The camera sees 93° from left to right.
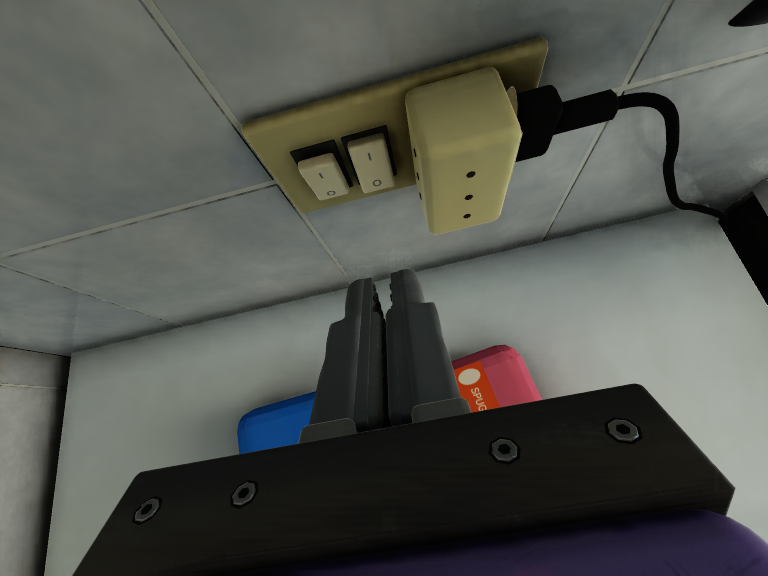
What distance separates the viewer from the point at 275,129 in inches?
7.01

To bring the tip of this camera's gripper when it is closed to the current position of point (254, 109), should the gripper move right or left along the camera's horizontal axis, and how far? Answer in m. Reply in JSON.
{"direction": "left", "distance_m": 0.064}

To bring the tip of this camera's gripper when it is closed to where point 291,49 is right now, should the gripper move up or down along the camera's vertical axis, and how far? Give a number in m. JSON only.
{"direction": "up", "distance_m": 0.106}

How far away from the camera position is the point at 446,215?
0.201 metres

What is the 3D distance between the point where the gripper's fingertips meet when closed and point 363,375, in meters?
0.061

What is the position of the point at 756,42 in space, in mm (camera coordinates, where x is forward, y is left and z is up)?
(193, -197, 130)

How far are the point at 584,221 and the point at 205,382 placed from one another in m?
0.423

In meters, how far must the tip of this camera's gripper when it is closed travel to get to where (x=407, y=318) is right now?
0.041

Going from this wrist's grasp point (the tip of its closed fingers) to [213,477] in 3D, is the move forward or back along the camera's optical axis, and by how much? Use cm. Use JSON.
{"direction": "back", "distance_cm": 8.8}

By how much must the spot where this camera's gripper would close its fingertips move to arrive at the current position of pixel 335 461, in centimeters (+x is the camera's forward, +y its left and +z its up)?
(-9.1, 1.0, -2.3)

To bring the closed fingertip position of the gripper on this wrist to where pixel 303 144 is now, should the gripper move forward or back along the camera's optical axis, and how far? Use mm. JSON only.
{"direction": "forward", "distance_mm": 37}

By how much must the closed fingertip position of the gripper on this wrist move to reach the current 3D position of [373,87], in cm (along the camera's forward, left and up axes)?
(1.8, 0.7, 10.0)

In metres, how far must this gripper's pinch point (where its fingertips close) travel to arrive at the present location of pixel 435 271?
0.240

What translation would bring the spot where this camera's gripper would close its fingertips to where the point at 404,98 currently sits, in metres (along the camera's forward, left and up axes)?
(0.022, -0.008, 0.097)

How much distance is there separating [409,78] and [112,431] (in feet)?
1.466

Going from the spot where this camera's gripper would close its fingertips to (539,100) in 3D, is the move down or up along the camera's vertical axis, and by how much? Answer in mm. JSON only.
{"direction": "up", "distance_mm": 89}

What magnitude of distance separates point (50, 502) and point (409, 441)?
533 millimetres

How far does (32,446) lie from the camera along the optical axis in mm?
389

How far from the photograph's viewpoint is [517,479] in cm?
5.2

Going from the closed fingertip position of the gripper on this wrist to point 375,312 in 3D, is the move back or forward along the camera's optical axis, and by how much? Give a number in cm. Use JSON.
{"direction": "back", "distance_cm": 3.0}
